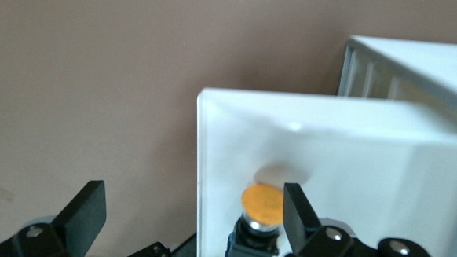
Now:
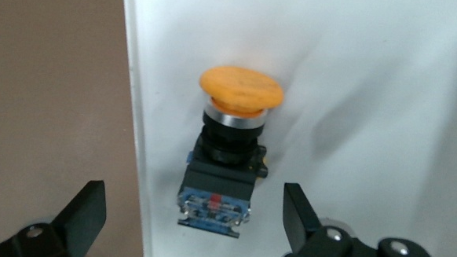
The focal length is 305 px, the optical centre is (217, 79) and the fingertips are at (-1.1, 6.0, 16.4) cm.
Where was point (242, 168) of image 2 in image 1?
[263, 249]
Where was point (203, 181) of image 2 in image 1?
[240, 255]
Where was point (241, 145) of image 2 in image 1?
[263, 238]
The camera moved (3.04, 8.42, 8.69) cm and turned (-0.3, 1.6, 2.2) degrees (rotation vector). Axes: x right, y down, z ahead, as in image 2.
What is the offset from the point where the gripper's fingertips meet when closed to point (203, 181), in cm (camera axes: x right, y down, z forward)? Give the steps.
Same point in image 1: (240, 255)
Lens distortion: small
Without the rotation = (240, 255) rotated by (0.3, -1.6, -2.2) degrees = (238, 252)
Disparity in y = 252 - 181 = 71 px
Pixels from centre = 252 - 79 = 173 px
Depth = (focal length · move down - pixels from centre · move ahead) / disparity = (305 · 8.42 - 173 · 8.69) / 71 = (2568.1 - 1503.37) / 71 = 1064.73 / 71 = 15.0 cm
Right of the camera = (x - centre x) · depth / focal length = (203 - 217) · 15.0 / 305 = -0.7 cm
Down from the camera = (y - centre y) · depth / focal length = (181 - 79) · 15.0 / 305 = 5.0 cm
Offset = (right, down, depth) - fingertips = (-0.7, 5.0, 15.0) - (-1.1, 6.0, 16.4) = (0.4, -1.0, -1.4) cm
Between the fingers? maybe
